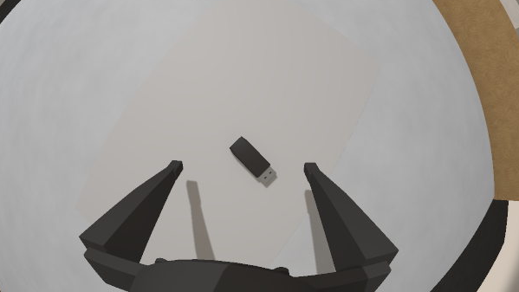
[request] Which way must you shift to be aligned with the spot at pixel (145, 134): left or right? Tell me briefly.
[reply] For the spot at pixel (145, 134), it's left.
[request] Between the spot at pixel (187, 197) and the spot at pixel (242, 194), which lies closer to the gripper fingers? Tell me briefly.
[reply] That's the spot at pixel (242, 194).
[request] Please report the up or down distance, in the wrist camera image, between the gripper's pointing line and the spot at pixel (145, 134). In inches, please. Tell me briefly.
[reply] 0.7 inches up in the tool frame.
[request] Measured only along the gripper's pointing direction, how far away from the fingertips is the plug at pixel (252, 159) (inches)? Tell me briefly.
[reply] 0.8 inches ahead.
[request] Forward gap along the gripper's axis between gripper tips and the spot at pixel (145, 134) (inches)? Tell me briefly.
[reply] Close to 1.0 inches.
[request] What side-to-side motion aligns the claw with the plug at pixel (252, 159) (inches)? Tell me briefly.
[reply] Something like 0.3 inches right.
